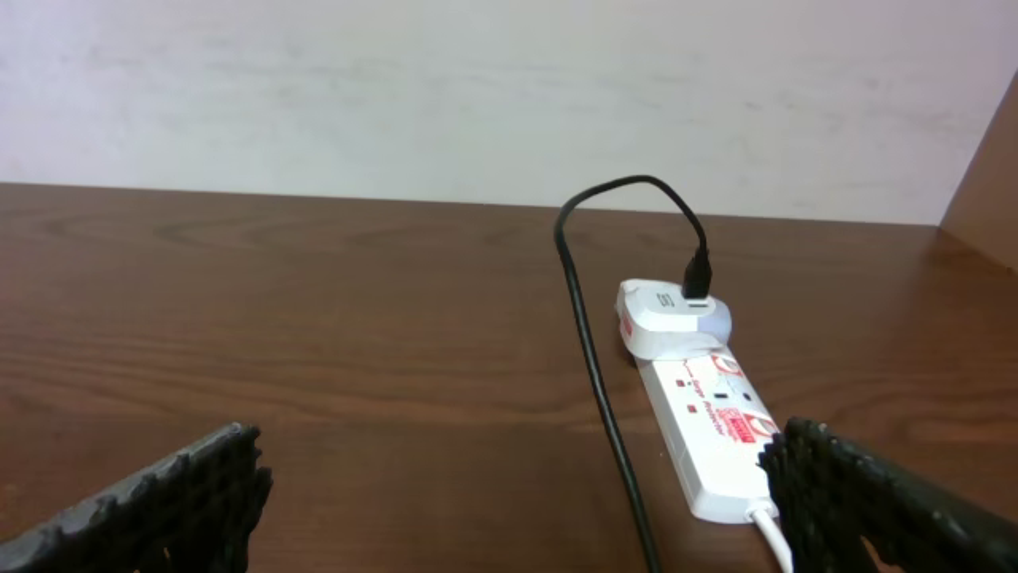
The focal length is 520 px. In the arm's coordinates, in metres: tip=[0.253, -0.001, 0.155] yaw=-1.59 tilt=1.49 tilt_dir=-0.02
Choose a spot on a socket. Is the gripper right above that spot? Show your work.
Socket: pixel (708, 405)
Where the gripper would land: below the image
Offset right in the image ~ 0.125 m
Offset up in the image ~ 0.169 m
Image right, in the arm's axes = (cos(yaw), sin(yaw)) = (cos(-1.59), sin(-1.59)) = (-0.019, -1.000)
Image up, in the arm's axes = (-sin(yaw), cos(yaw)) = (1.000, -0.019)
Move = offset right * image right + offset up * image up = 0.125 * (-0.019, -1.000) + 0.169 * (1.000, -0.019) = (0.167, -0.128) m
Goal = tip + move = (0.253, -0.001) + (0.167, -0.128) = (0.420, -0.129) m
Distance to move = sqrt(0.167**2 + (-0.128)**2) = 0.210 m
Lined up (within 0.02 m)? 0.210 >= 0.02, so no
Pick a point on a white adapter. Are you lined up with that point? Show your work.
White adapter: pixel (668, 311)
Where the gripper would land: below the image
Offset right in the image ~ 0.110 m
Offset up in the image ~ 0.224 m
Image right, in the arm's axes = (cos(yaw), sin(yaw)) = (cos(-1.59), sin(-1.59)) = (-0.019, -1.000)
Image up, in the arm's axes = (-sin(yaw), cos(yaw)) = (1.000, -0.019)
Move = offset right * image right + offset up * image up = 0.110 * (-0.019, -1.000) + 0.224 * (1.000, -0.019) = (0.222, -0.114) m
Goal = tip + move = (0.253, -0.001) + (0.222, -0.114) = (0.475, -0.115) m
Distance to move = sqrt(0.222**2 + (-0.114)**2) = 0.250 m
Lined up (within 0.02 m)? 0.250 >= 0.02, so no
